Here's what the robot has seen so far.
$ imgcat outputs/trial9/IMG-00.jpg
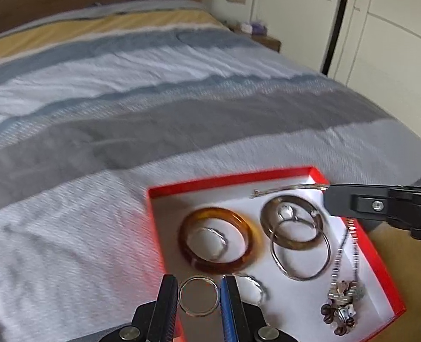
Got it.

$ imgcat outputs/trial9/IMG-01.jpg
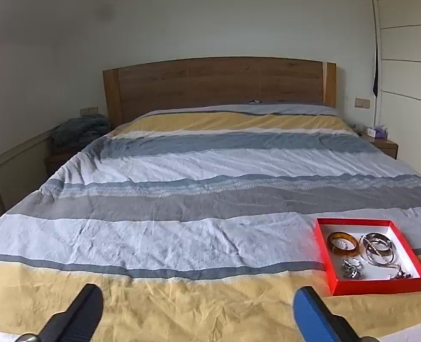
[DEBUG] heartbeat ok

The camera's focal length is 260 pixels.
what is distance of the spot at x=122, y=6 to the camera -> Roughly 1.754 m.
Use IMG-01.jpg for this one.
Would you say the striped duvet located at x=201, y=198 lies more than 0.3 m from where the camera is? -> Yes
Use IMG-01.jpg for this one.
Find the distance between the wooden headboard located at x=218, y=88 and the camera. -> 1.957 m or so.
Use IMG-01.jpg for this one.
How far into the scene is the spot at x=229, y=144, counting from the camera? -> Roughly 1.278 m from the viewpoint.
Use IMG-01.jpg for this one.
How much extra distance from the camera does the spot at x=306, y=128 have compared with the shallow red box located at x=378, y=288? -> Close to 1.222 m.
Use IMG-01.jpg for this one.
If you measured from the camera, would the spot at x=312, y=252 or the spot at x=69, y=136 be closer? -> That would be the spot at x=312, y=252.
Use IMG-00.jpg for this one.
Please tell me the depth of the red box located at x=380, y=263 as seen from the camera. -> It's roughly 0.211 m from the lens.
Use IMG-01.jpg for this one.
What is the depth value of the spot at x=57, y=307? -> Close to 0.349 m.
